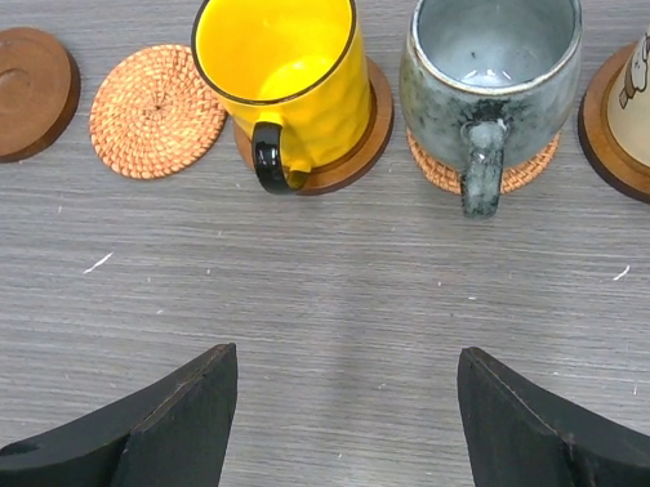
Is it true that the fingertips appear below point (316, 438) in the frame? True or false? False
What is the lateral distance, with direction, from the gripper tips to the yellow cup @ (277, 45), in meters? 0.046 meters to the left
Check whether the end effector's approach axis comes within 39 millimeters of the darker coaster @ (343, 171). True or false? False
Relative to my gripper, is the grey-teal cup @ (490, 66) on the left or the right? Right
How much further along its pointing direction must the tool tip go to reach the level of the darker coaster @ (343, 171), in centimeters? 18.8 centimeters
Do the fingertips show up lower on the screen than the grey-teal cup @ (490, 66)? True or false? True
